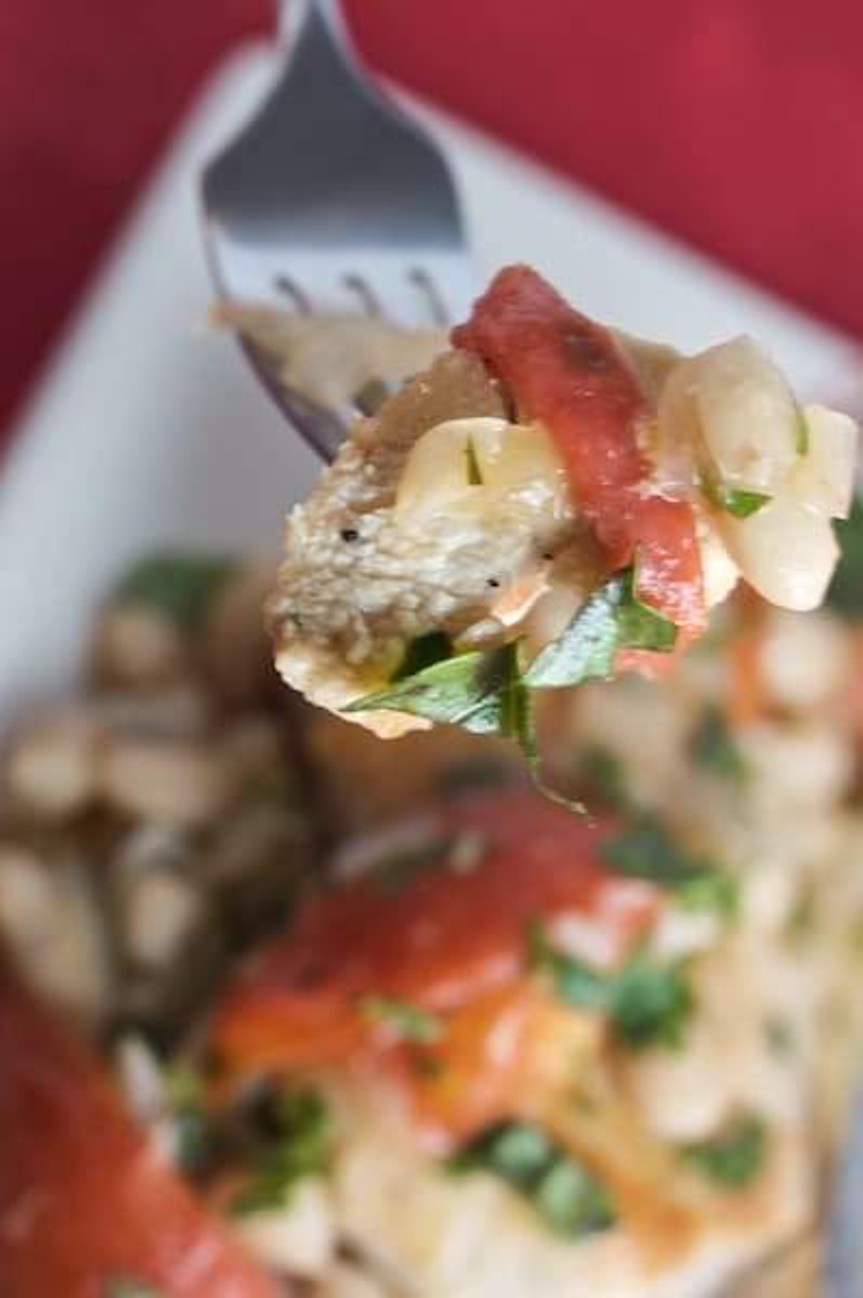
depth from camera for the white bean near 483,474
It's about 197 mm away.
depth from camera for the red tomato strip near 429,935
It's about 302 mm away.
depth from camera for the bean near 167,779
It's about 325 mm away.
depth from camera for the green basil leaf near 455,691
It's about 198 mm away.
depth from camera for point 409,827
It's about 320 mm away.
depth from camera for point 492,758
It's about 328 mm away.
